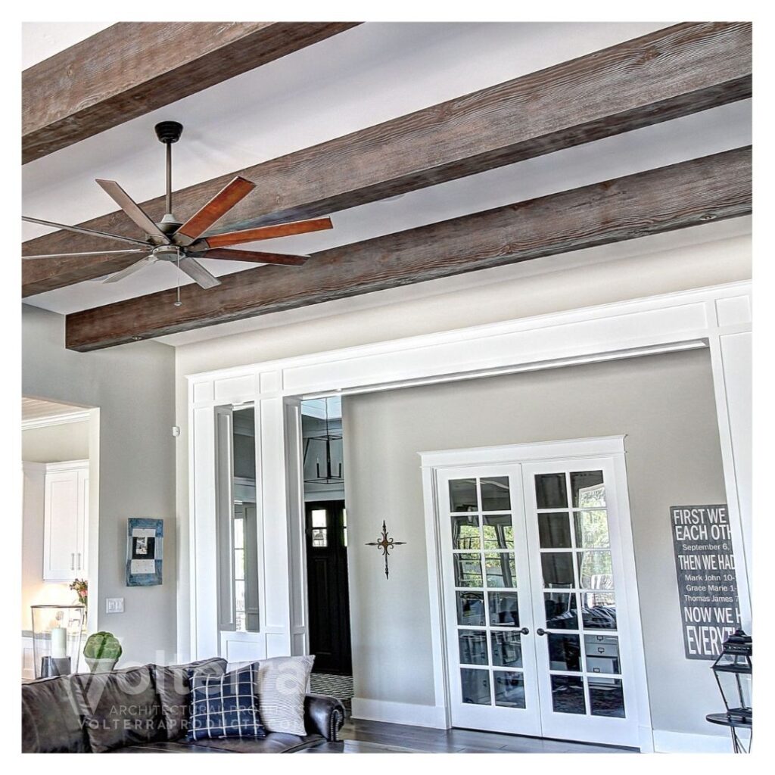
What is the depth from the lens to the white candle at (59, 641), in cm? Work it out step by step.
Opposite edges: (59, 627), (58, 658)
Actual size across the line of sight ≈ 18.1 cm
Apparent size = sqrt((59 - 58)^2 + (658 - 627)^2) = 31 px
Focal length ≈ 760 px
Distance from the camera = focal length * actual size / apparent size = 760 * 18.1 / 31 = 443.7 cm
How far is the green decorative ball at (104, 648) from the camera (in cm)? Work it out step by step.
Opposite edges: (83, 650), (122, 650)
Actual size across the line of sight ≈ 22.9 cm
Apparent size = 122 - 83 = 39 px
Distance from the camera = focal length * actual size / apparent size = 760 * 22.9 / 39 = 446.3 cm
